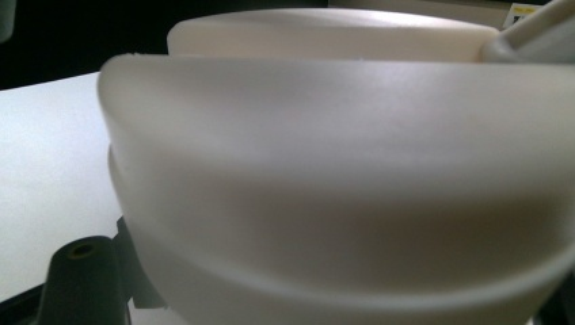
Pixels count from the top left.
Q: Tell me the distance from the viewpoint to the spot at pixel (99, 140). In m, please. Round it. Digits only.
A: 0.24
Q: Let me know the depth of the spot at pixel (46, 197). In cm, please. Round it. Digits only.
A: 18
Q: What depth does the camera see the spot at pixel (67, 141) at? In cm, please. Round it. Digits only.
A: 24
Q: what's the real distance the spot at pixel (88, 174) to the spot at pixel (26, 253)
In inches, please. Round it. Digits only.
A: 3
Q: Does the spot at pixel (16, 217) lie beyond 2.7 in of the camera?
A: Yes
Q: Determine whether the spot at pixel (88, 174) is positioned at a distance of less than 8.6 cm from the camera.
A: No
